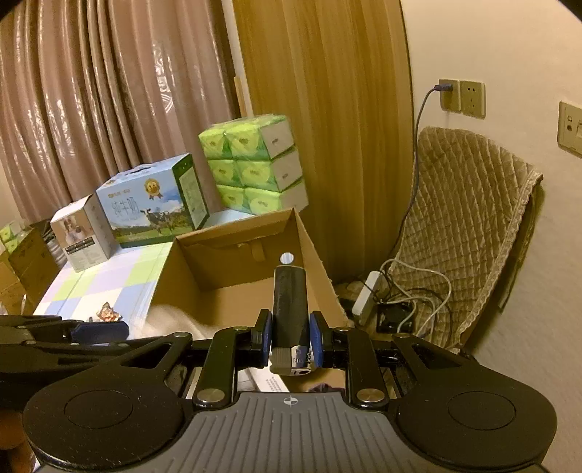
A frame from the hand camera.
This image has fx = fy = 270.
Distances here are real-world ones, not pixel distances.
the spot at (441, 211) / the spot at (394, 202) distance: 0.274 m.
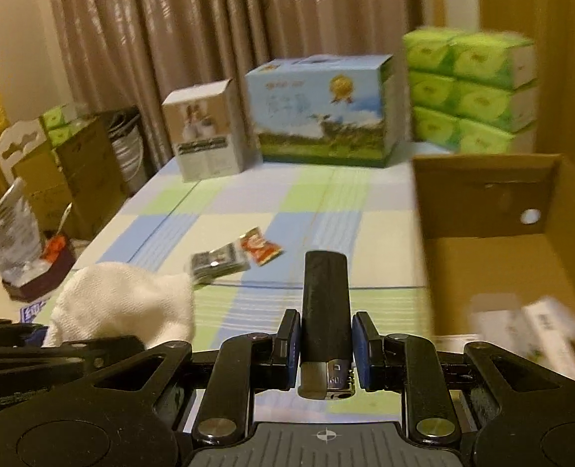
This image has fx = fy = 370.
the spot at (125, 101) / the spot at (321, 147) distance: 1.516 m.
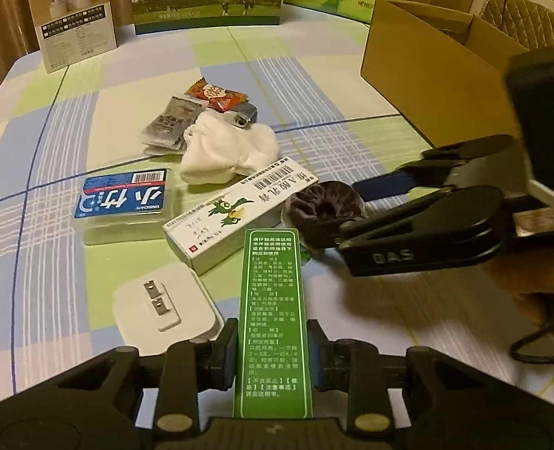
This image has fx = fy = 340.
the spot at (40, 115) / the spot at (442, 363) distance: 0.514 m.
